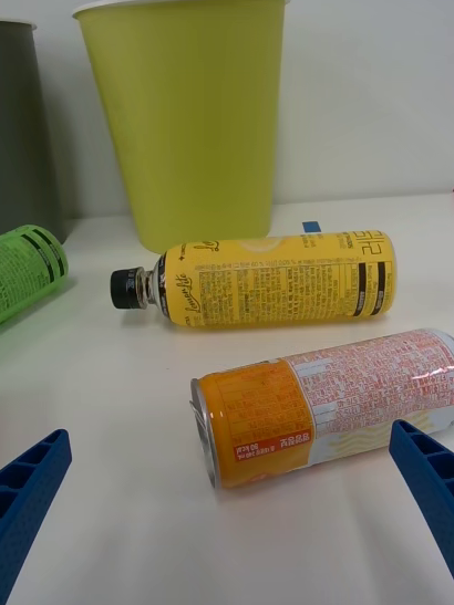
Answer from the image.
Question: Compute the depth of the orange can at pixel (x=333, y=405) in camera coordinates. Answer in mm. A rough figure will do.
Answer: 190 mm

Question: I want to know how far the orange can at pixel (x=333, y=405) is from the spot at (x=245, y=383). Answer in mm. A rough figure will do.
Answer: 40 mm

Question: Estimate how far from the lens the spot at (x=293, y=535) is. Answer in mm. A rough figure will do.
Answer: 186 mm

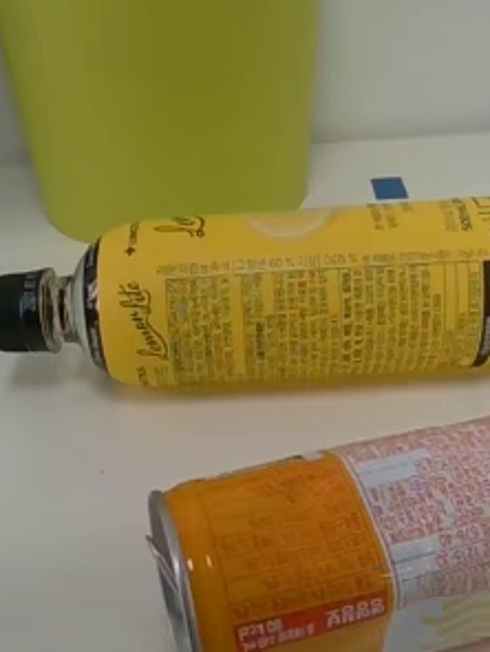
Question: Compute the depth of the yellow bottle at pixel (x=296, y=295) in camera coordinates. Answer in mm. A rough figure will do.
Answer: 302 mm

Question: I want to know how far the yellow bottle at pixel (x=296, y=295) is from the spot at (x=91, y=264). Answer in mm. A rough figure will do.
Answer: 75 mm

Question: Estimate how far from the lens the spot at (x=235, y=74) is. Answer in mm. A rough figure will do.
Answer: 434 mm

